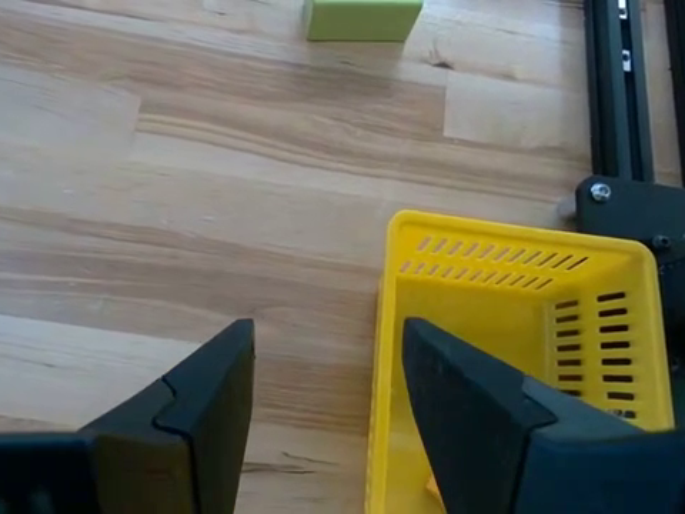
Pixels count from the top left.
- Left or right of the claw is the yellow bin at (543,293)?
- Right, I think.
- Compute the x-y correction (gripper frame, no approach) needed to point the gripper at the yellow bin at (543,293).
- You'd move 0.119m right and 0.044m down.
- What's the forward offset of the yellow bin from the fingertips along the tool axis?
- The yellow bin is 0.119m ahead.
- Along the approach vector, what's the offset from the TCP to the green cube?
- Around 0.196m to go.
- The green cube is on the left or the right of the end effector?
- It's right for the green cube.
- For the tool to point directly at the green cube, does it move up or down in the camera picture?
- Needs to go up.
